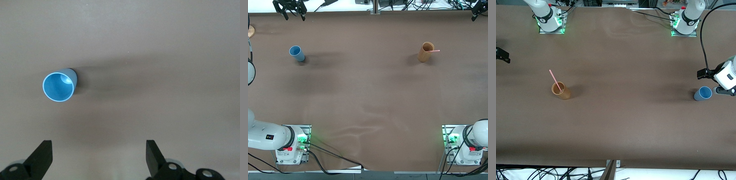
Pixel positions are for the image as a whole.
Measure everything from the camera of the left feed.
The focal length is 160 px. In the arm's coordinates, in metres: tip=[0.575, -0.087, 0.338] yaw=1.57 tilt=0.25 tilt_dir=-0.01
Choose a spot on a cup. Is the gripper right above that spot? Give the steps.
Cup: pixel (60, 86)
Where the gripper would land: (106, 66)
Gap right in the picture ≈ -0.138 m
Gap up in the picture ≈ -0.050 m
Picture right, in the arm's axes = (cos(yaw), sin(yaw)) = (cos(1.57), sin(1.57)) = (0.001, 1.000)
Picture up, in the arm's axes = (-sin(yaw), cos(yaw)) = (-1.000, 0.001)
Move = gap right × picture right + gap up × picture up = -0.138 × (0.001, 1.000) + (-0.050) × (-1.000, 0.001) = (0.050, -0.138) m
Target = tip + move = (0.575, -0.087) + (0.050, -0.138) = (0.625, -0.225) m
Distance to move = √(0.050² + (-0.138)²) = 0.147 m
Lined up (within 0.02 m)? 0.147 ≥ 0.02, so no
